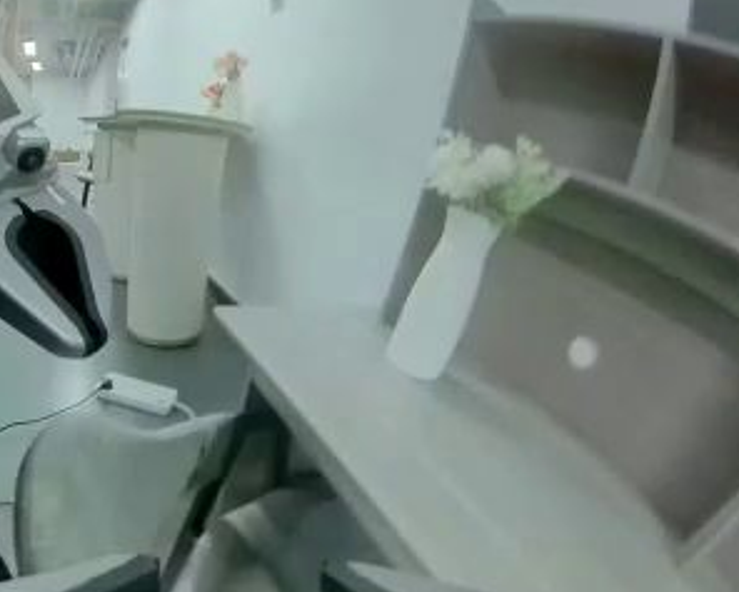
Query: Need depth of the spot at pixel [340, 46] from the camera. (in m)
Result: roughly 1.080 meters
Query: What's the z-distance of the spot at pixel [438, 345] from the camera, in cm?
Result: roughly 58.2 centimeters
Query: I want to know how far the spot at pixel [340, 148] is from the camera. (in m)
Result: roughly 1.098 meters
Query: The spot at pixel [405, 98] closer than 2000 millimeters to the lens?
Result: yes
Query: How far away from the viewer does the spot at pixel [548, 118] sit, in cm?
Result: roughly 66.7 centimeters
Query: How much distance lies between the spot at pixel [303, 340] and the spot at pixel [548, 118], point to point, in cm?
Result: roughly 57.2 centimeters
